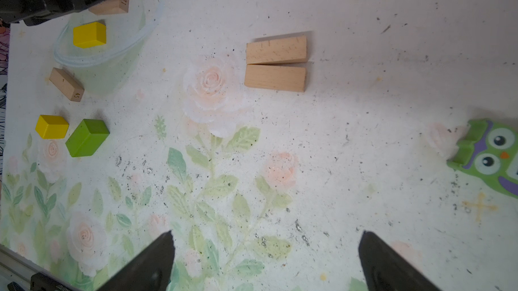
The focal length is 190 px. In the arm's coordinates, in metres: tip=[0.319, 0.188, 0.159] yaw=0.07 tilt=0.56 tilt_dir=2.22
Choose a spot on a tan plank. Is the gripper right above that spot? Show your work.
Tan plank: pixel (284, 50)
Going straight down, the gripper lands at: (304, 177)
Offset right in the image ≈ -0.020 m
Offset up in the image ≈ 0.142 m
Image right, in the arm's axes = (cos(yaw), sin(yaw)) = (cos(0.07), sin(0.07)) = (0.998, 0.070)
Image up, in the arm's axes = (-sin(yaw), cos(yaw)) = (-0.070, 0.998)
Move = offset right × image right + offset up × image up = -0.020 × (0.998, 0.070) + 0.142 × (-0.070, 0.998) = (-0.030, 0.140) m
New position = tip + move = (0.319, 0.188) + (-0.030, 0.140) = (0.289, 0.328) m
Length of the move = √((-0.030)² + 0.140²) = 0.143 m
Lined up (within 0.02 m)? 0.143 ≥ 0.02, so no
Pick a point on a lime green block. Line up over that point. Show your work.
Lime green block: pixel (91, 133)
Going straight down, the gripper lands at: (304, 177)
Offset right in the image ≈ -0.336 m
Offset up in the image ≈ 0.053 m
Image right, in the arm's axes = (cos(yaw), sin(yaw)) = (cos(0.07), sin(0.07)) = (0.998, 0.070)
Image up, in the arm's axes = (-sin(yaw), cos(yaw)) = (-0.070, 0.998)
Move = offset right × image right + offset up × image up = -0.336 × (0.998, 0.070) + 0.053 × (-0.070, 0.998) = (-0.339, 0.029) m
New position = tip + move = (0.319, 0.188) + (-0.339, 0.029) = (-0.020, 0.217) m
Length of the move = √((-0.339)² + 0.029²) = 0.340 m
Lined up before moving (within 0.02 m)? 0.340 ≥ 0.02, so no
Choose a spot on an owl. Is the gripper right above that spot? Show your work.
Owl: pixel (488, 160)
Going straight down, the gripper lands at: (304, 177)
Offset right in the image ≈ 0.163 m
Offset up in the image ≈ 0.028 m
Image right, in the arm's axes = (cos(yaw), sin(yaw)) = (cos(0.07), sin(0.07)) = (0.998, 0.070)
Image up, in the arm's axes = (-sin(yaw), cos(yaw)) = (-0.070, 0.998)
Move = offset right × image right + offset up × image up = 0.163 × (0.998, 0.070) + 0.028 × (-0.070, 0.998) = (0.161, 0.039) m
New position = tip + move = (0.319, 0.188) + (0.161, 0.039) = (0.480, 0.227) m
Length of the move = √(0.161² + 0.039²) = 0.166 m
Lined up (within 0.02 m)? 0.166 ≥ 0.02, so no
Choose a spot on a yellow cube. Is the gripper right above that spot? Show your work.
Yellow cube: pixel (89, 34)
Going straight down, the gripper lands at: (304, 177)
Offset right in the image ≈ -0.359 m
Offset up in the image ≈ 0.212 m
Image right, in the arm's axes = (cos(yaw), sin(yaw)) = (cos(0.07), sin(0.07)) = (0.998, 0.070)
Image up, in the arm's axes = (-sin(yaw), cos(yaw)) = (-0.070, 0.998)
Move = offset right × image right + offset up × image up = -0.359 × (0.998, 0.070) + 0.212 × (-0.070, 0.998) = (-0.373, 0.186) m
New position = tip + move = (0.319, 0.188) + (-0.373, 0.186) = (-0.054, 0.374) m
Length of the move = √((-0.373)² + 0.186²) = 0.417 m
Lined up (within 0.02 m)? 0.417 ≥ 0.02, so no
